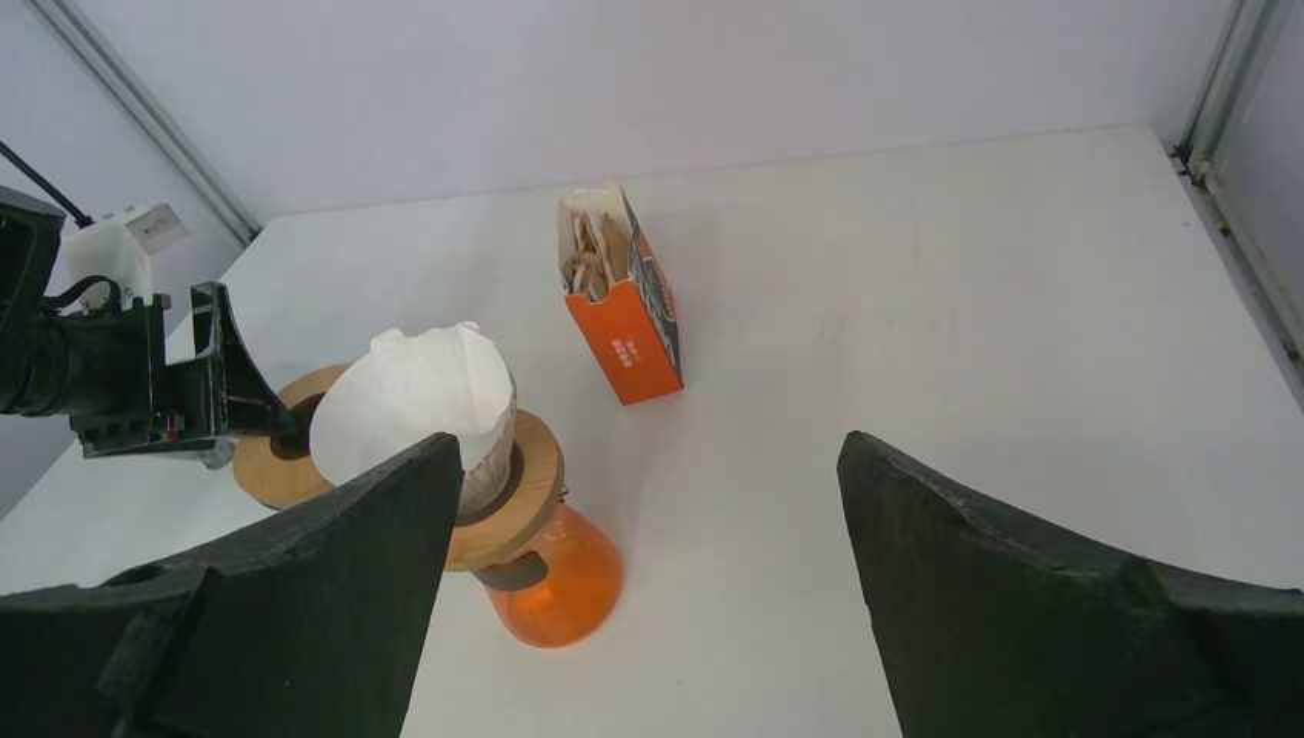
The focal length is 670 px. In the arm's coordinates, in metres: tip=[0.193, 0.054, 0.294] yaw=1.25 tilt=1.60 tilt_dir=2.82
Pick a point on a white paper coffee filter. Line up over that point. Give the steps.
White paper coffee filter: pixel (428, 385)
Where the gripper would land: (779, 735)
Offset right in the picture ≈ -0.142 m
Offset up in the picture ≈ 0.127 m
Picture right, in the arm's axes = (cos(yaw), sin(yaw)) = (cos(1.25), sin(1.25)) = (0.315, 0.949)
Picture up, in the arm's axes = (-sin(yaw), cos(yaw)) = (-0.949, 0.315)
Move = offset right × picture right + offset up × picture up = -0.142 × (0.315, 0.949) + 0.127 × (-0.949, 0.315) = (-0.165, -0.095) m
New position = tip + move = (0.193, 0.054) + (-0.165, -0.095) = (0.028, -0.041) m
Distance to move = √((-0.165)² + (-0.095)²) = 0.190 m
Lined up to begin with (within 0.02 m)? 0.190 ≥ 0.02, so no
